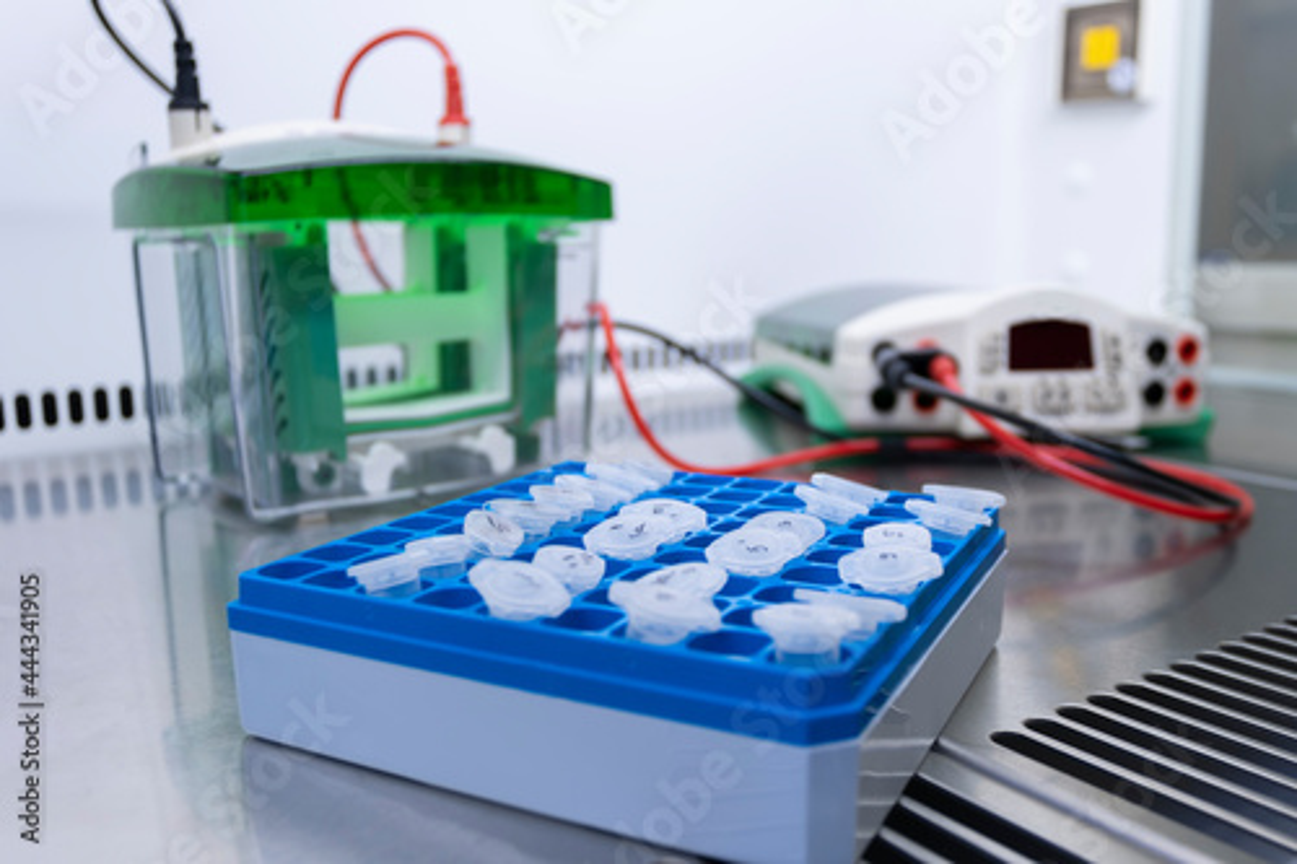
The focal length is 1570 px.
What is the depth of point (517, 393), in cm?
66.9
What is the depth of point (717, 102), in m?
0.908
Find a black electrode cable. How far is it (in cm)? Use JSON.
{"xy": [1049, 434], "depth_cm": 65.1}
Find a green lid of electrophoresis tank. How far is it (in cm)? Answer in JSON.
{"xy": [346, 182], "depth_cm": 58.1}
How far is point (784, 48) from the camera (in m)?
0.935
